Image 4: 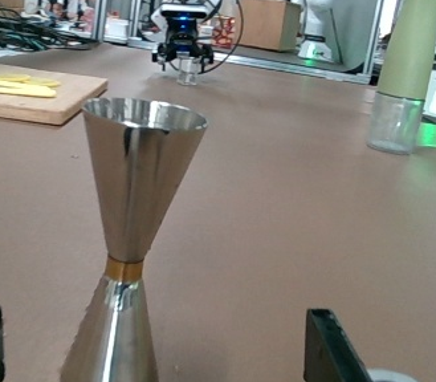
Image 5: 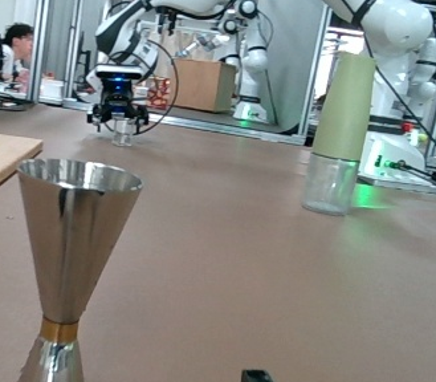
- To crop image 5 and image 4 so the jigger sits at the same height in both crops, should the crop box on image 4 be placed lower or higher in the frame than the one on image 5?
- Higher
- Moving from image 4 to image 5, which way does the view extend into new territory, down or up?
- Up
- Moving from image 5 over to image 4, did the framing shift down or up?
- Down
